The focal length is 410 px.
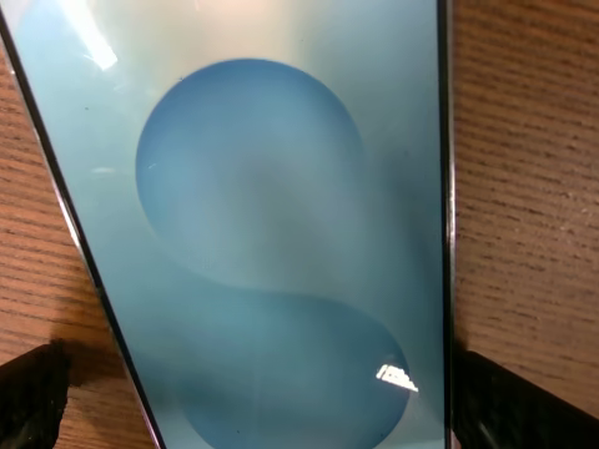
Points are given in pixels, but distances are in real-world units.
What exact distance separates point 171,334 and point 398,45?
75 millimetres

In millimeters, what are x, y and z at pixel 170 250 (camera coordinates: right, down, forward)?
(-27, 5, 82)

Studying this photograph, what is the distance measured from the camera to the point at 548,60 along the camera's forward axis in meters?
0.08

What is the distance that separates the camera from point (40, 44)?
6.7cm

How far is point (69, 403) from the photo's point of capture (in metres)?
0.10

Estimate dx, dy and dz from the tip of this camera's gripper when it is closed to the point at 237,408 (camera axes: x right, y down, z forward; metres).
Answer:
(-0.005, 0.011, 0.003)

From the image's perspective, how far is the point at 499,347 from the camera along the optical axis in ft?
0.33

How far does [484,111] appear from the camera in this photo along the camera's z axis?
7.9 centimetres

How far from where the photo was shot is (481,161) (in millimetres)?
83

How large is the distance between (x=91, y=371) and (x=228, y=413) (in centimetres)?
3.5

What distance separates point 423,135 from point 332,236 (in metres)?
0.03

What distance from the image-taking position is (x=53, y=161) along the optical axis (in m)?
0.07

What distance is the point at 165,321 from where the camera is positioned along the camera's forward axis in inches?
3.47

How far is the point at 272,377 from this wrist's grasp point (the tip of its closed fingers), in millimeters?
4

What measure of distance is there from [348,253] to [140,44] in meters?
0.06

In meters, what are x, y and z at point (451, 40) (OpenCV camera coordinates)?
(0.027, -0.033, 0.074)

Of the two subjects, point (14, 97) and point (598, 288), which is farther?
point (598, 288)

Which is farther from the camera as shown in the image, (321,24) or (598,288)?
(598,288)

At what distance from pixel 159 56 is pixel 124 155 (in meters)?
0.02

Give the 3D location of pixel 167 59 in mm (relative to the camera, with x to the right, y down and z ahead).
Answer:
(-24, -29, 70)

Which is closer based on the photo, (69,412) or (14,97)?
(14,97)

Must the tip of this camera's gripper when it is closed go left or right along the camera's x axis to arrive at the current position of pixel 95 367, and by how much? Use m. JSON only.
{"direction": "left", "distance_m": 0.039}

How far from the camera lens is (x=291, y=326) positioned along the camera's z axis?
9.0 centimetres
